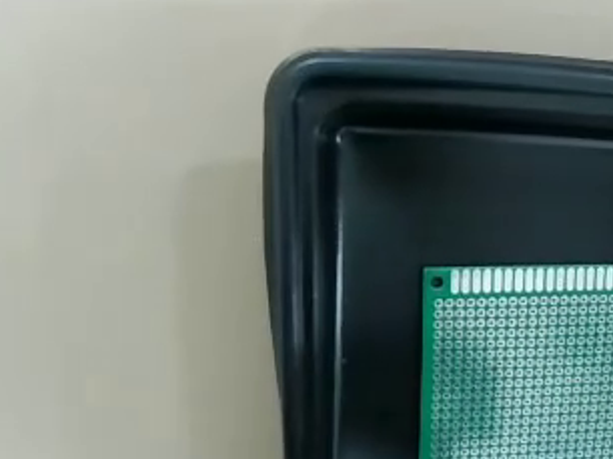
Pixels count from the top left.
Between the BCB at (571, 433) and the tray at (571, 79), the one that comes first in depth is the tray.
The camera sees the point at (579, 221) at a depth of 160 mm.
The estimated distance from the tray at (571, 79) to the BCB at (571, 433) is 92 mm.
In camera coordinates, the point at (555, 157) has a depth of 158 mm.
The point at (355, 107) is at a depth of 144 mm.
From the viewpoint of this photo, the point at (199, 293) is 165 mm away.
